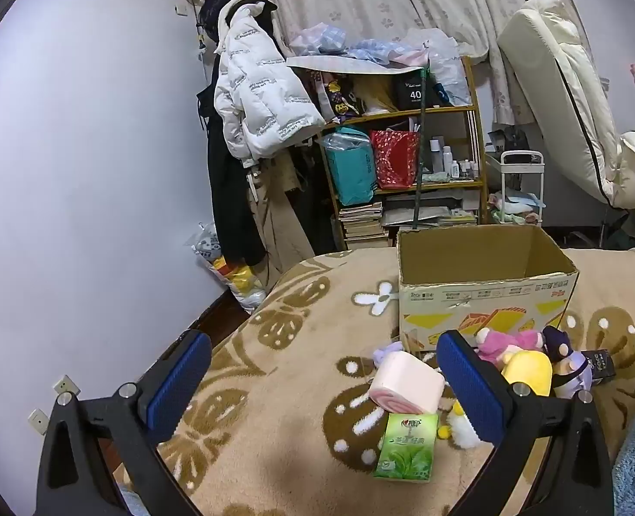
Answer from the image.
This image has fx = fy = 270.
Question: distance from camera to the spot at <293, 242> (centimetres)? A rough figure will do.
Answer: Maybe 121 cm.

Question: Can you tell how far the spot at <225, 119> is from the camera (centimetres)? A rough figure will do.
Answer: I'd say 85 cm.

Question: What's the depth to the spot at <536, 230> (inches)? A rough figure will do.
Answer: 13 in, roughly.

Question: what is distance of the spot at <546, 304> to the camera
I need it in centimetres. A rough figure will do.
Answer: Approximately 24 cm.

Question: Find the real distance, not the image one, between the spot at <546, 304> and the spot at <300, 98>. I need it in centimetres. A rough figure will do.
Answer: About 90 cm apart.

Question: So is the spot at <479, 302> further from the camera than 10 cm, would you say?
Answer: yes

